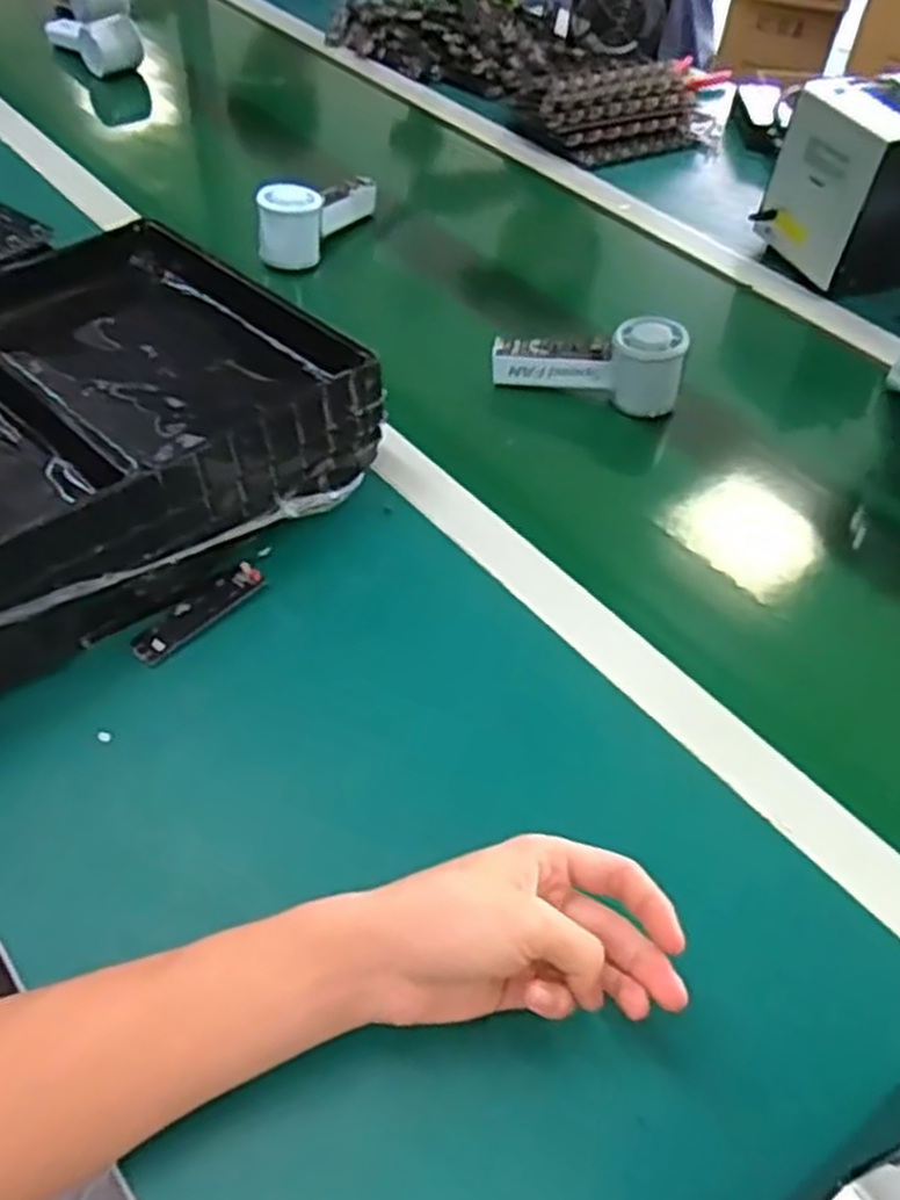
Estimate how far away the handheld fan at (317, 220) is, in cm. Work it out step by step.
Endpoints: (255, 202), (376, 202)
Physical size ≈ 11.7 cm
Size in pixels = 376 − 255 = 121 px
Focal length ≈ 930 px
Distance from the camera = focal length × physical size ÷ size in pixels = 930 × 11.7 ÷ 121 = 89.9 cm
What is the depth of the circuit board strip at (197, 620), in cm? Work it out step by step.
Endpoints: (135, 658), (258, 570)
Physical size ≈ 9.4 cm
Size in pixels = √((258 − 135)² + (658 − 570)²) = 151 px
Distance from the camera = focal length × physical size ÷ size in pixels = 930 × 9.4 ÷ 151 = 57.9 cm
